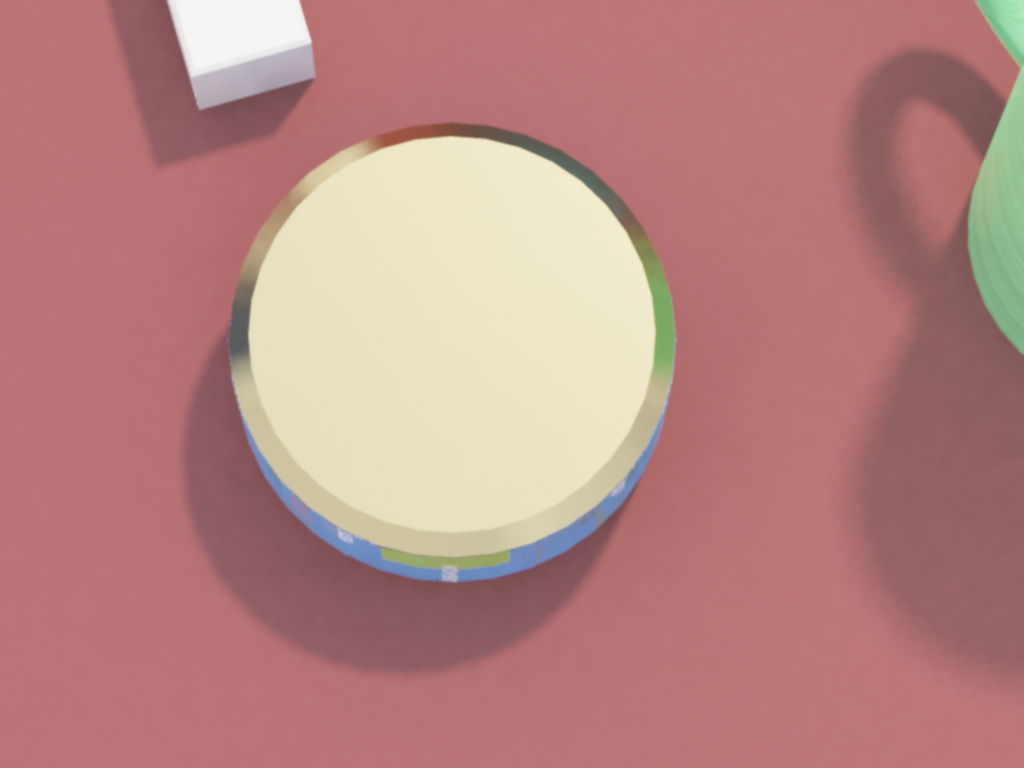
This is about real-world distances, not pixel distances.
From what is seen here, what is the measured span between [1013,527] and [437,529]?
0.387 feet

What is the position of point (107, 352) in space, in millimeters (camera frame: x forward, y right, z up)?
(892, -80, 6)

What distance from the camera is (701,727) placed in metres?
0.877

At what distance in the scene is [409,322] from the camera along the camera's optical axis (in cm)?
85.8

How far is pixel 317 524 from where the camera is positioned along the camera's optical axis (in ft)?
2.842

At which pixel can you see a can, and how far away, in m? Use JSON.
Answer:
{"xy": [452, 351], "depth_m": 0.857}

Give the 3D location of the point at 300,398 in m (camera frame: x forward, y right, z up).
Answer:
(0.854, -0.040, -0.003)

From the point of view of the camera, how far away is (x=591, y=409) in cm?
85.4

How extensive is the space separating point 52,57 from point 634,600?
16.0cm

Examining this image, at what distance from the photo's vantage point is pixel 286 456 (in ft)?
2.798

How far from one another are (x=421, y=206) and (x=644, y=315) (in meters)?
0.047

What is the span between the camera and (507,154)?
34.05 inches

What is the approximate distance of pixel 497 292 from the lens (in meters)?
0.859

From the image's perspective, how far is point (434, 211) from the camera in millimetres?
862

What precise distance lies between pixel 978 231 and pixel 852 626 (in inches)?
3.18
